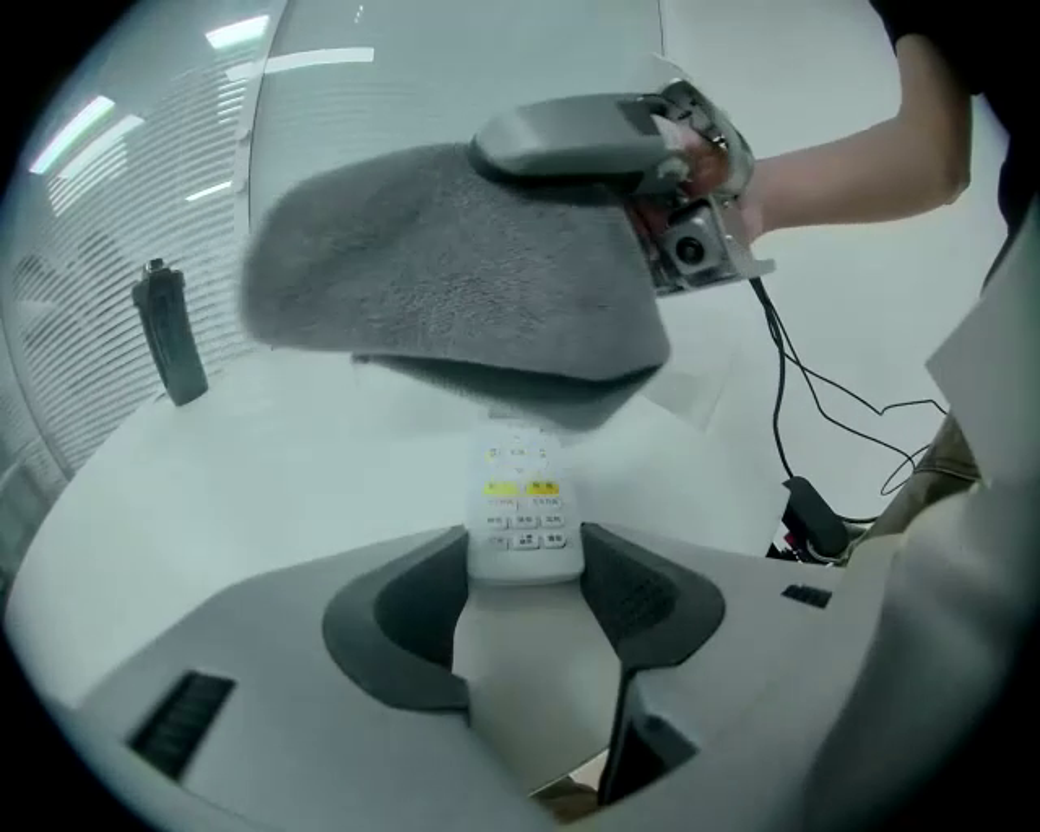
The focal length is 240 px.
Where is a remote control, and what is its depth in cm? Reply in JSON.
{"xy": [522, 507], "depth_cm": 8.4}
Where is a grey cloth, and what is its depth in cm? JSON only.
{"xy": [402, 252], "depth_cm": 8.1}
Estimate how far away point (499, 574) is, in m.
0.065
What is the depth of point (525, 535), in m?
0.076
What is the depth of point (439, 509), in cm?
12.3
